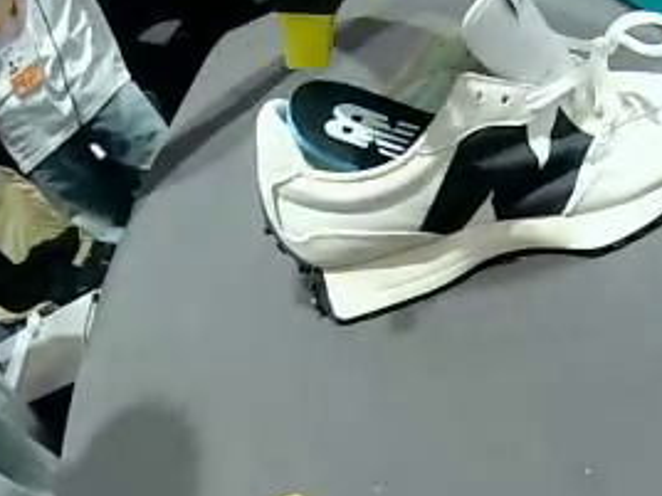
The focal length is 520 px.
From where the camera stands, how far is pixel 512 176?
25.7 cm

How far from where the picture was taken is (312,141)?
261 mm

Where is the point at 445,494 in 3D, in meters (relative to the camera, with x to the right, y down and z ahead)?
(0.047, 0.111, 0.213)

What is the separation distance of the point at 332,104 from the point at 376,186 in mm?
56

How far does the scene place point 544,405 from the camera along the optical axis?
0.223 meters

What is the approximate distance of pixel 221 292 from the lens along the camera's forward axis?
0.389m

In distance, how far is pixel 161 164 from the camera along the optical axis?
2.076 feet

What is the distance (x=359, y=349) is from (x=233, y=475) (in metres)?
0.103

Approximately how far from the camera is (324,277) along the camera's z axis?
305mm

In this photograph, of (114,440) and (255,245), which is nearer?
(114,440)

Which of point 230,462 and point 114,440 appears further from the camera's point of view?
point 114,440

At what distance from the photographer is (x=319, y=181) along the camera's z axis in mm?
265

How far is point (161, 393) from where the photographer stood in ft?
1.121

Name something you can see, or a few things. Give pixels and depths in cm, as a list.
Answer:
- shoe (487, 171): 25.5 cm
- insole (359, 122): 27.9 cm

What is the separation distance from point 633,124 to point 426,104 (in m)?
0.120

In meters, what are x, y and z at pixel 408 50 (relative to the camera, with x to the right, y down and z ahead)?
(0.079, -0.236, 0.592)

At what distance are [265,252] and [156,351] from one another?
11.1 centimetres

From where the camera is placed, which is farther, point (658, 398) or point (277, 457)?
point (277, 457)
